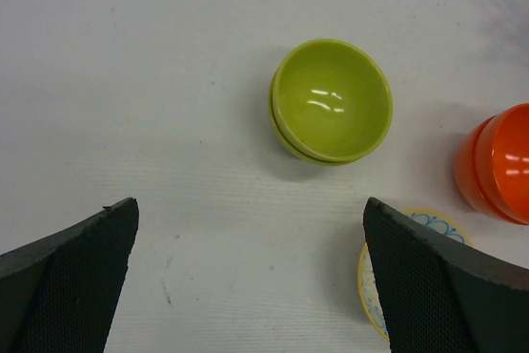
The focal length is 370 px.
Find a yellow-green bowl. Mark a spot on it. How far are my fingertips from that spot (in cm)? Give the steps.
Where the fingertips would meet: at (246, 222), depth: about 14.8 cm
Yellow-green bowl: at (332, 101), depth: about 37.3 cm
Ahead = object depth - fingertip depth = 37.3 - 14.8 = 22.5 cm
Right of the fingertips: about 7.3 cm
Down from the fingertips: about -8.4 cm
Straight-line distance = sqrt(ahead^2 + right^2 + down^2) = sqrt(22.5^2 + 7.3^2 + (-8.4)^2) = 25.1 cm
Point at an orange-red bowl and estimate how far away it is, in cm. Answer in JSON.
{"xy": [513, 163], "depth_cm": 38.2}
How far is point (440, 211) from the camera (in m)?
0.397
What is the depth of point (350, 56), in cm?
34.2
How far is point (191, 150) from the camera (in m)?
0.356
